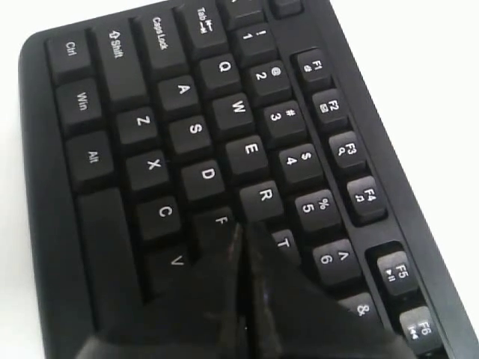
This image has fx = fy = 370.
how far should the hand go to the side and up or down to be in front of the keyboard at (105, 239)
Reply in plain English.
In the wrist camera view, aligning the jaws with the keyboard at (105, 239) takes a move of 2.0 inches to the left and 0.0 inches up.
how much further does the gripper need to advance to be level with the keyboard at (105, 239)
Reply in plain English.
Counting only the direction the gripper points, the keyboard at (105, 239) is ahead of the jaw tips by 0.7 inches.
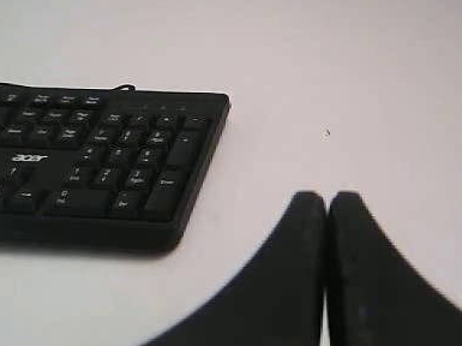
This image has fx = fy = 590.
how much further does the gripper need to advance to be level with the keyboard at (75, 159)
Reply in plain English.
Counting only the direction the gripper points, the keyboard at (75, 159) is ahead of the jaw tips by 9.6 inches.
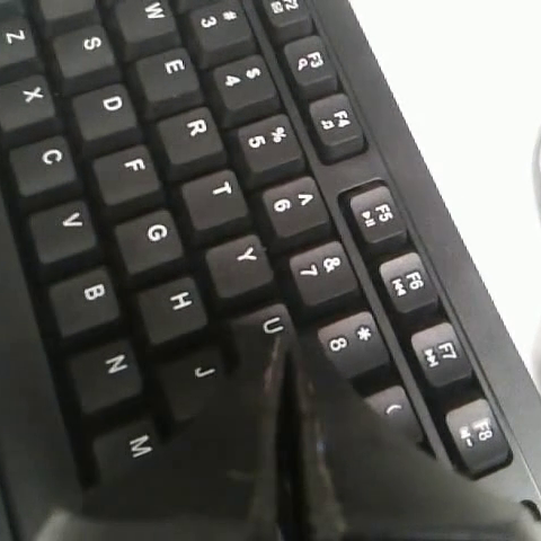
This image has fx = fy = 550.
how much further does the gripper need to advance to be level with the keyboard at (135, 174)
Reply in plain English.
Counting only the direction the gripper points, the keyboard at (135, 174) is ahead of the jaw tips by 1.7 inches.
